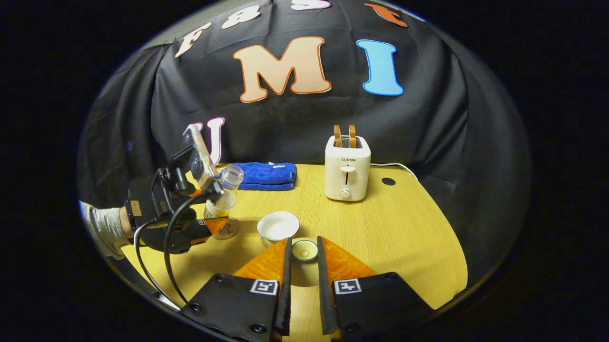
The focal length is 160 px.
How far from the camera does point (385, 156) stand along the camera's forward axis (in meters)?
0.583

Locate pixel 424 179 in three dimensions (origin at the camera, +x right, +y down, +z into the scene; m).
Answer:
(0.563, 0.022, 0.564)

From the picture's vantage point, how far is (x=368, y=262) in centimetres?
23.7

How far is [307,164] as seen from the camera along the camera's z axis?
2.396 ft

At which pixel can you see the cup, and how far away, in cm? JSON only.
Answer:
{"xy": [278, 227], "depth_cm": 31.6}

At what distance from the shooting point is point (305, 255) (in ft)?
0.398

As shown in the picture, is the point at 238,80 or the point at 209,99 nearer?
the point at 238,80

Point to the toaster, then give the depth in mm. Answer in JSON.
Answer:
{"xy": [347, 167], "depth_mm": 377}

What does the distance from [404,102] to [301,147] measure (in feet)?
1.650

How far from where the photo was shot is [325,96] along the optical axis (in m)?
0.535

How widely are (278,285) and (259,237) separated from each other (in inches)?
11.75

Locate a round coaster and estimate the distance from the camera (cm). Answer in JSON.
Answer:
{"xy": [227, 230], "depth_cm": 33.1}

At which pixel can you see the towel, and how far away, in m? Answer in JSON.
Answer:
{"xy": [266, 175], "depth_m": 0.597}

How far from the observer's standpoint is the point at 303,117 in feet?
1.991

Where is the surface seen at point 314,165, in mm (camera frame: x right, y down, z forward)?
(42, -54, 715)

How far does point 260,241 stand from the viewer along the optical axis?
12.50 inches

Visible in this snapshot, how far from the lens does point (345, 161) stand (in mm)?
375

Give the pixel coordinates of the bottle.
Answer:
(227, 196)

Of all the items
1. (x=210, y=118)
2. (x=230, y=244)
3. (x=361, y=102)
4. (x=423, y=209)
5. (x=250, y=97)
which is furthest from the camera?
(x=210, y=118)

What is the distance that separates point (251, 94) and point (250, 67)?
0.162 m

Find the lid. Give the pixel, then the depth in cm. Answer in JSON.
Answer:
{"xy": [304, 250], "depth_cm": 12.8}

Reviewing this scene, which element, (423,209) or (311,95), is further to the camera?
(311,95)

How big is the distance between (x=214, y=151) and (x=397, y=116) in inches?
36.72
